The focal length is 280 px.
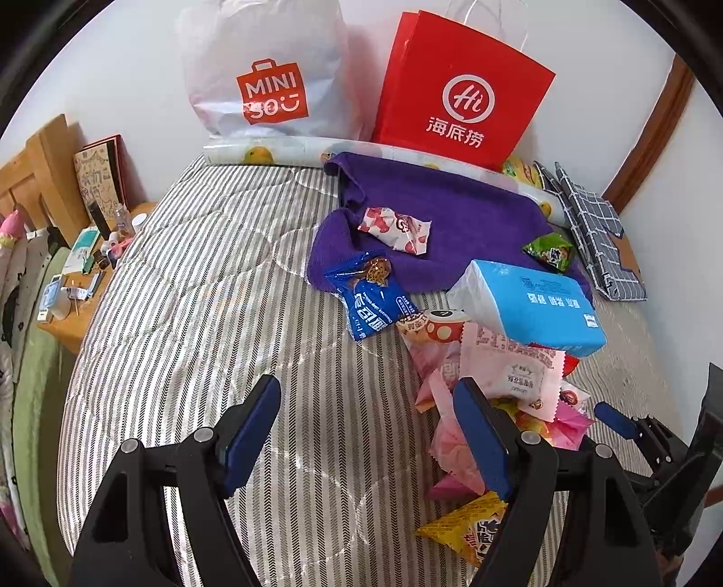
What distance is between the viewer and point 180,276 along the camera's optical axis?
0.214 m

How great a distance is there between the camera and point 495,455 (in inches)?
2.78

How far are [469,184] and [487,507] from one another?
41.1 centimetres

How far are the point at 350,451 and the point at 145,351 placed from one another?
175mm

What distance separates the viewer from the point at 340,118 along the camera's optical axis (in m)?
0.329

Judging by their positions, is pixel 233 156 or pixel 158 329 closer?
pixel 158 329

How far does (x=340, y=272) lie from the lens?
0.219 metres

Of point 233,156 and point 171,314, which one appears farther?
point 233,156

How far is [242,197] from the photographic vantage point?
29.5 centimetres

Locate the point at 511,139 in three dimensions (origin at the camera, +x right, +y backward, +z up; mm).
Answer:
(242, -359, 282)

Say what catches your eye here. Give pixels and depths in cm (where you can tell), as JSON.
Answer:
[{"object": "blue cookie packet", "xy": [371, 297], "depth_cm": 20.5}, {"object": "green packet", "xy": [548, 251], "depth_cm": 30.5}, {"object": "purple towel", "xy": [452, 203], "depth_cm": 37.2}, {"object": "cluttered wooden bedside table", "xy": [81, 289]}, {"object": "red-and-white packet", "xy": [393, 228], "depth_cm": 27.0}, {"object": "striped mattress", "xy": [203, 294], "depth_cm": 20.9}]

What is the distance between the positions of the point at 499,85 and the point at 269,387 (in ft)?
1.538

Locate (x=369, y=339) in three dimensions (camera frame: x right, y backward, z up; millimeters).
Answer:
(2, -220, -26)

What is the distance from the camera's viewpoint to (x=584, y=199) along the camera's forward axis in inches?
18.14

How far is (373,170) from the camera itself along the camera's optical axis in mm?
348

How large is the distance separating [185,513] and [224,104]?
433 millimetres

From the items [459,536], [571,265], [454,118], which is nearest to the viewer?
[459,536]

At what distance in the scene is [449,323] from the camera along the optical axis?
0.590 ft
